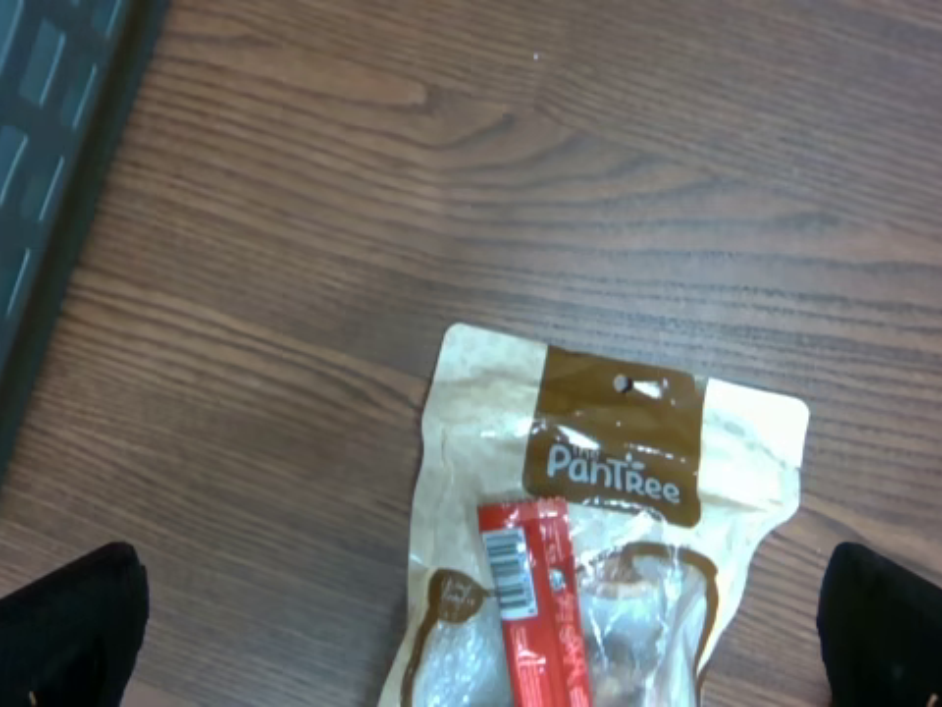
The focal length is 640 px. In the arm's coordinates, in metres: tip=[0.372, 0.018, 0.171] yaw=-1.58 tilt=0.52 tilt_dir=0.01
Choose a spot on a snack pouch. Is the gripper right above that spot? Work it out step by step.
Snack pouch: at (656, 444)
Spot straight below the gripper: (473, 466)
Error right in the picture ≈ 0.074 m
Error up in the picture ≈ 0.010 m
Picture right, in the arm's axes = (cos(yaw), sin(yaw)) = (cos(-1.58), sin(-1.58)) = (-0.009, -1.000)
Picture up, in the arm's axes = (-sin(yaw), cos(yaw)) = (1.000, -0.009)
Move = error right × picture right + error up × picture up = 0.074 × (-0.009, -1.000) + 0.010 × (1.000, -0.009) = (0.009, -0.074) m
Target = tip + move = (0.372, 0.018) + (0.009, -0.074) = (0.381, -0.056) m
Distance to move = √(0.009² + (-0.074)²) = 0.075 m
Lined up (within 0.02 m)? 0.075 ≥ 0.02, so no
